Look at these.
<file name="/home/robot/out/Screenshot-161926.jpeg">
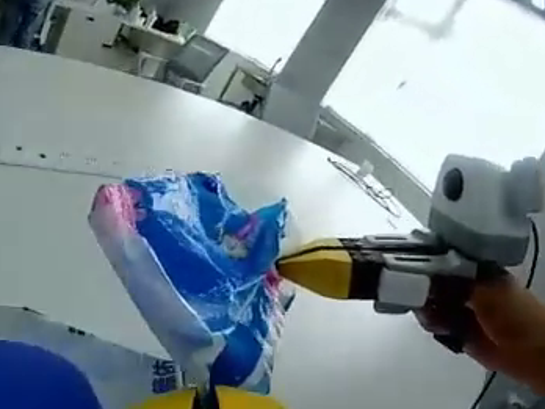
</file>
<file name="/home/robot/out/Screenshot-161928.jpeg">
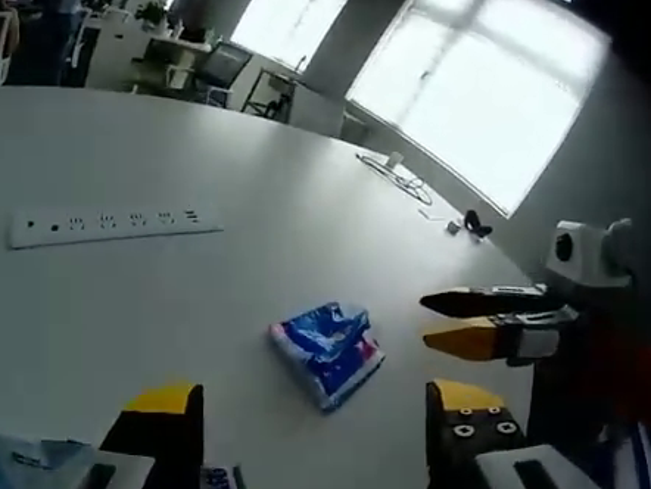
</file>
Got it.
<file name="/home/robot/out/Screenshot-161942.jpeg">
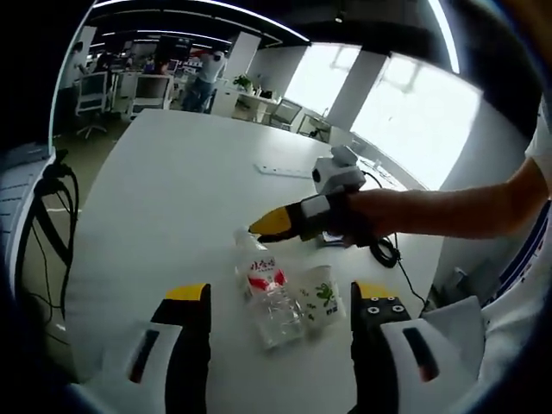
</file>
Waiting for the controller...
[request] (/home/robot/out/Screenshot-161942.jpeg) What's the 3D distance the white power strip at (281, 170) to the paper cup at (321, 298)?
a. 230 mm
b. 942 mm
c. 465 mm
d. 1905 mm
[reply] c
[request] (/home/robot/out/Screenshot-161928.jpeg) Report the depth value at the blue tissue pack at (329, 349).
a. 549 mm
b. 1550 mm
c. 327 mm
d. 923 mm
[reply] c
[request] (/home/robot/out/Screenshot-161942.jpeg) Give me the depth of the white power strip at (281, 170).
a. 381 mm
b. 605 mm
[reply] b
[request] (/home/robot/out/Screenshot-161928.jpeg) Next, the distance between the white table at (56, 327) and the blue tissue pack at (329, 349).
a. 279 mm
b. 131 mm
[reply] a
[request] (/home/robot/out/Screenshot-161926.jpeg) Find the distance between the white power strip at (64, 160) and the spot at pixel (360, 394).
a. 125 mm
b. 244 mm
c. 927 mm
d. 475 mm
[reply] d
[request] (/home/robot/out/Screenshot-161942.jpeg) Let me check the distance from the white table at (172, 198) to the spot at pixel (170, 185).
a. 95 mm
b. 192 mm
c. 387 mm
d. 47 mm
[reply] d
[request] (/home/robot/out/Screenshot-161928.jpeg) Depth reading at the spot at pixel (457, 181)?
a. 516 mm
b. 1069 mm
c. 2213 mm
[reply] c
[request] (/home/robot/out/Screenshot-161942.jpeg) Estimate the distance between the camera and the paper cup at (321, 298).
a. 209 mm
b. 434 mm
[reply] a
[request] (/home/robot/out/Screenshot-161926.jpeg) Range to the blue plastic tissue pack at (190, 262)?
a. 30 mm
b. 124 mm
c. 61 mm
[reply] b
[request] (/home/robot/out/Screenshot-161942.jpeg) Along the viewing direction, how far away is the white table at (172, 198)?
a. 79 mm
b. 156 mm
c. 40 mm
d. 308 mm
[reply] d
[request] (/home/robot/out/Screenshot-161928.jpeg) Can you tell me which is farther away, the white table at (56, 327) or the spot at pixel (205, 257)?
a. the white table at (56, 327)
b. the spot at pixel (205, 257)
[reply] b
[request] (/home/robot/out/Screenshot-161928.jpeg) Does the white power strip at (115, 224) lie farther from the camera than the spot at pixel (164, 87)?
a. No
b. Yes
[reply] a
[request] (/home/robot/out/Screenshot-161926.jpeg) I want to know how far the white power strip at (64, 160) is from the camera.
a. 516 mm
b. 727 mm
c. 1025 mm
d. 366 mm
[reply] d
